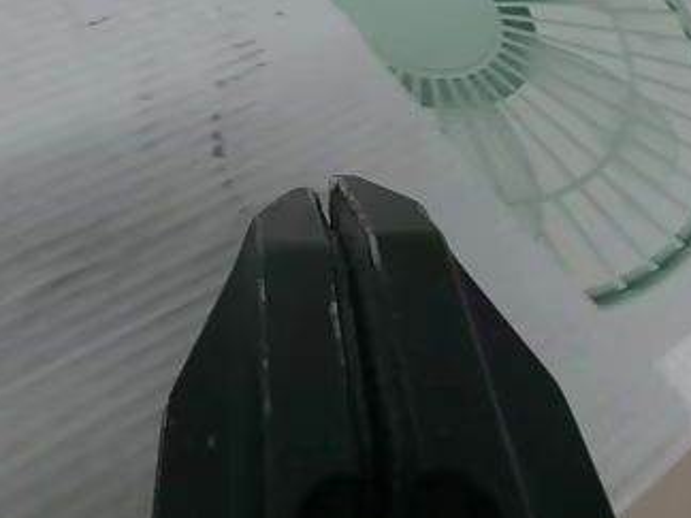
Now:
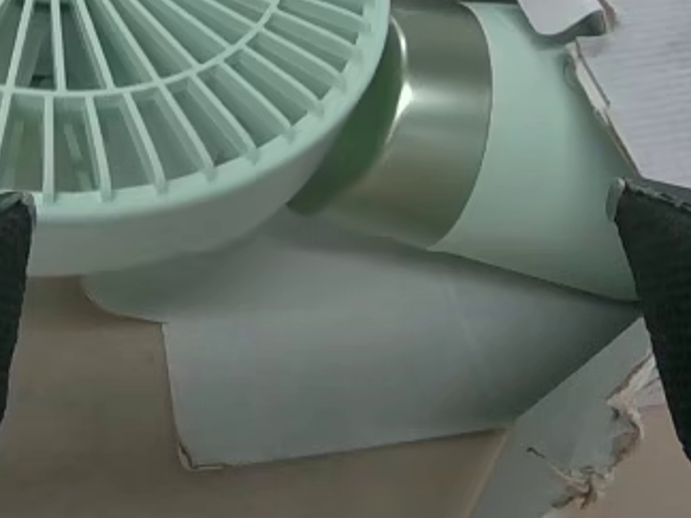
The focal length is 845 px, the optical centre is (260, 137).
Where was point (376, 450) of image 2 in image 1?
out of view
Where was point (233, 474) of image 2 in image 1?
out of view
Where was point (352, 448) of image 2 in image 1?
out of view
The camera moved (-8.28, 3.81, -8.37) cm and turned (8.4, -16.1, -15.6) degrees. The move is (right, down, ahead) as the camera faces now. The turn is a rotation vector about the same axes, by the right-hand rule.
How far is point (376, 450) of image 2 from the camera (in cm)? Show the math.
Same point in image 1: out of view, so can't triangulate
Depth by eye ≈ 21.6 cm
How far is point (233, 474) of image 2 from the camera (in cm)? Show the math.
Same point in image 1: out of view, so can't triangulate
Depth by eye ≈ 20.5 cm
